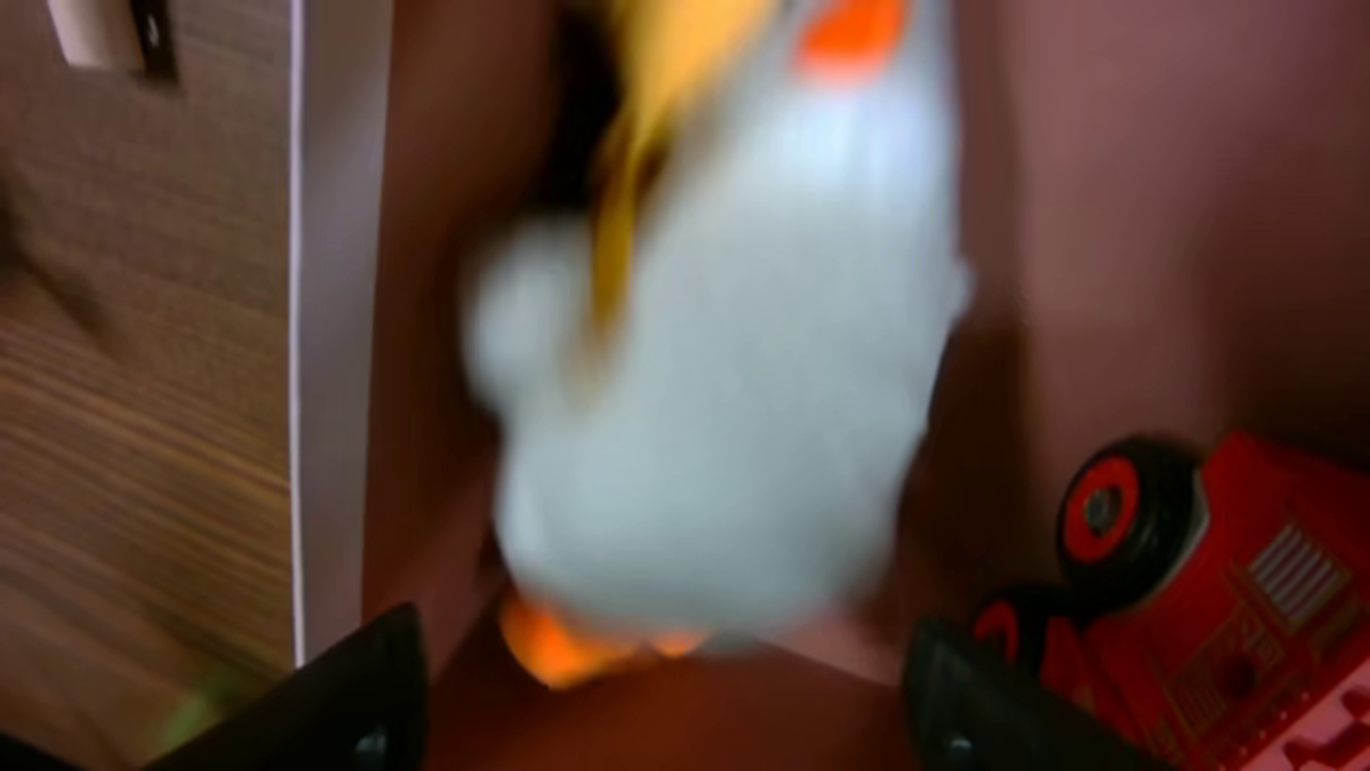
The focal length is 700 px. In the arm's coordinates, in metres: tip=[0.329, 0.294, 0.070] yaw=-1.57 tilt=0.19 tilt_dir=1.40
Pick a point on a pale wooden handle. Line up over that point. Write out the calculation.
Pale wooden handle: pixel (112, 46)
Going straight down, the gripper lands at: (700, 554)
Error right in the picture ~ -0.145 m
Error up in the picture ~ 0.079 m
Picture right, in the arm's axes = (cos(yaw), sin(yaw)) = (cos(-1.57), sin(-1.57)) = (0.001, -1.000)
Picture up, in the arm's axes = (-sin(yaw), cos(yaw)) = (1.000, 0.001)
Move = error right * picture right + error up * picture up = -0.145 * (0.001, -1.000) + 0.079 * (1.000, 0.001) = (0.079, 0.145) m
Goal = tip + move = (0.329, 0.294) + (0.079, 0.145) = (0.408, 0.439) m
Distance to move = sqrt(0.079**2 + 0.145**2) = 0.165 m
Already lined up (within 0.02 m)? 0.165 >= 0.02, so no
